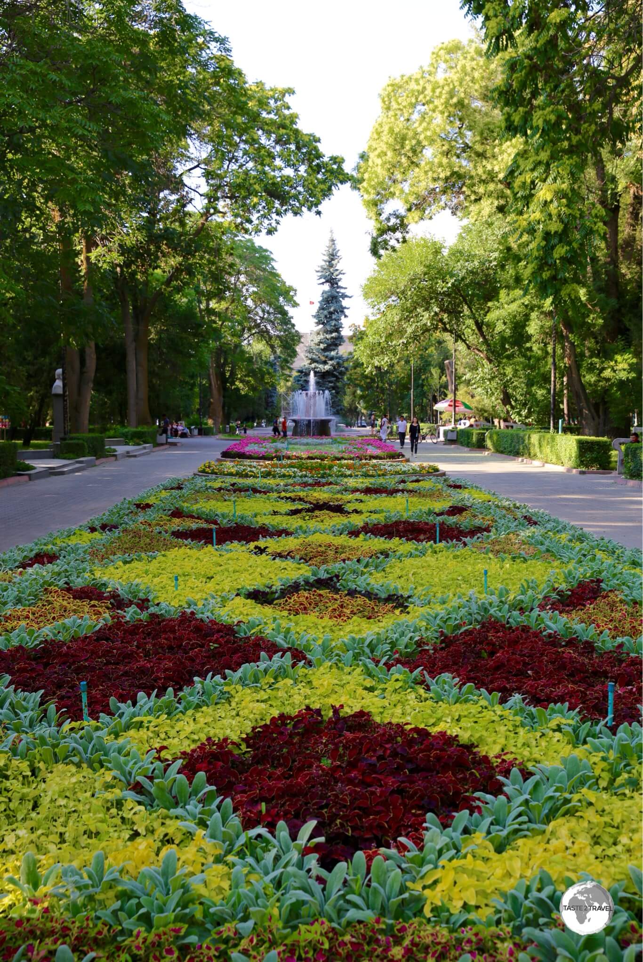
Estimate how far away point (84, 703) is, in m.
4.09
